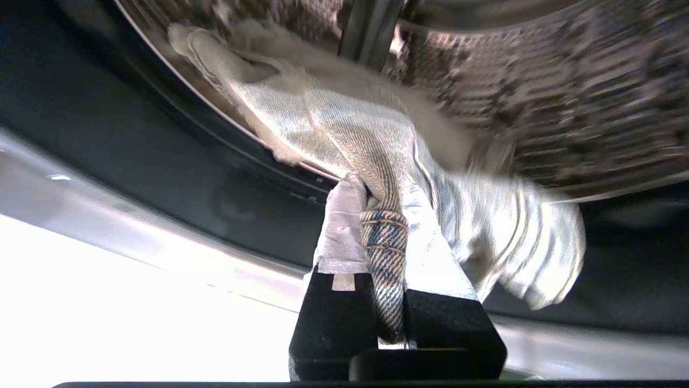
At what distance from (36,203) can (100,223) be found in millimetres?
42

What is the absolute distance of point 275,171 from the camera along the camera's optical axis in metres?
0.321

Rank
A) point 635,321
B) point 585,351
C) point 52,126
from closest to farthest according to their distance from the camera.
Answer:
point 52,126, point 635,321, point 585,351

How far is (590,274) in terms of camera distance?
9.73 inches

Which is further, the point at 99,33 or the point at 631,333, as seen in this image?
the point at 631,333

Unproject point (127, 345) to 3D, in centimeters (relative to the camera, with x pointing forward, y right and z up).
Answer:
(56.0, -35.4, -24.5)

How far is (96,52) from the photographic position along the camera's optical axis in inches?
8.03

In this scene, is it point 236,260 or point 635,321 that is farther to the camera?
point 236,260

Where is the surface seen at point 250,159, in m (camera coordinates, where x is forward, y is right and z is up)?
(0.312, -0.086, 0.031)

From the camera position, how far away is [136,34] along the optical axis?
234 millimetres

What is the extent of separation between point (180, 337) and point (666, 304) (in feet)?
2.026

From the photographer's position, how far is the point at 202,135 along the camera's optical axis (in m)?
0.284

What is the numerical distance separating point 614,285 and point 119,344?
660 millimetres

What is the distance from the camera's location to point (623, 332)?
247mm

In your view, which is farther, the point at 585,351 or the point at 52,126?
the point at 585,351

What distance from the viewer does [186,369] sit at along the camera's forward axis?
567 millimetres

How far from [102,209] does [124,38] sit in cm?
12.7

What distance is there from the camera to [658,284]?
21.4 cm

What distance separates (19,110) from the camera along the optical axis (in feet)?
0.575

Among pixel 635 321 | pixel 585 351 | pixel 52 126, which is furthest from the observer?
pixel 585 351

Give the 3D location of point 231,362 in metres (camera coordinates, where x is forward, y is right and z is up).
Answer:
(0.581, -0.192, -0.282)

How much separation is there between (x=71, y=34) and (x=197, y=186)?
124mm

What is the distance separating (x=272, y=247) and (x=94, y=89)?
0.171 metres
